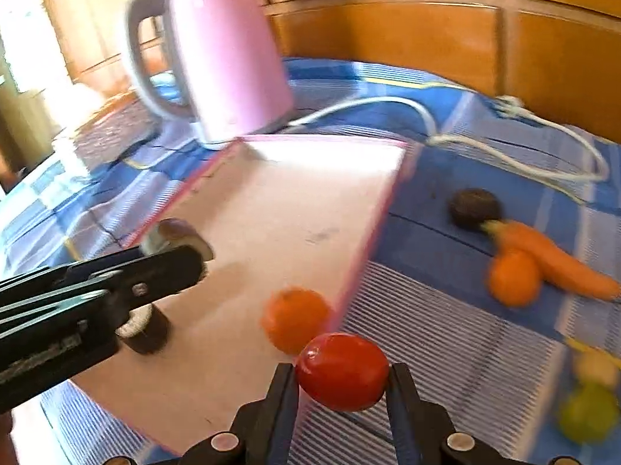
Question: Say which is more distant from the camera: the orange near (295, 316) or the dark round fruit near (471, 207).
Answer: The dark round fruit.

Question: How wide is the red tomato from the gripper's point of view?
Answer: 2.9 cm.

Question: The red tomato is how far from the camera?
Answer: 10.7 cm.

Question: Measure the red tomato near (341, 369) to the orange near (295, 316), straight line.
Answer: 8.6 cm.

